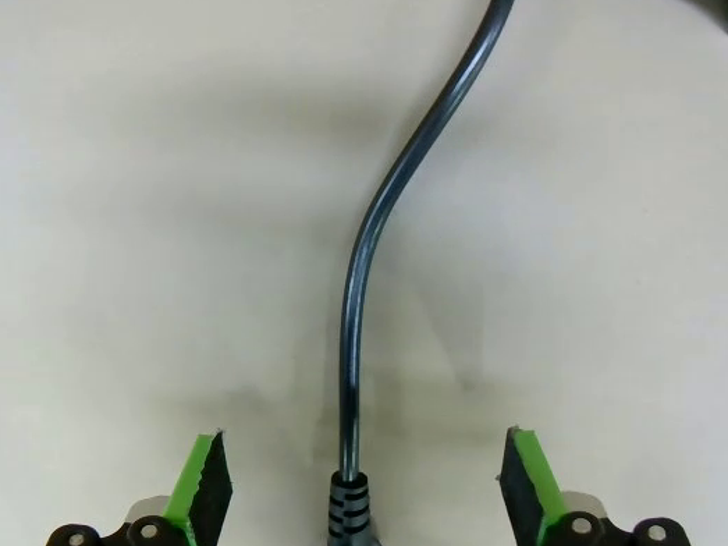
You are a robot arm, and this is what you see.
Operator: Along the viewing direction, how far away is point [493, 293]? Reply in plain English.
Robot: 16.0 cm.
Operator: Report the point-to-point distance between point [588, 148] and point [259, 149]. Reply in plain English.
Robot: About 10.5 cm, straight-line.
Operator: Estimate depth: point [497, 78]. Reply in plain English.
Robot: Around 14.8 cm.
Operator: What's the depth of point [276, 16] in this frame? Reply in plain English.
Robot: About 14.4 cm from the camera.
Operator: Tell me the distance between point [493, 293] and point [497, 78]. Reply in plain English.
Robot: 6.9 cm
Operator: Give me the range from the camera to point [588, 148]. Reply in plain English.
Robot: Somewhere near 15.1 cm.
Operator: Let me know the depth of point [656, 376]. Reply in plain English.
Robot: The depth is 16.6 cm.
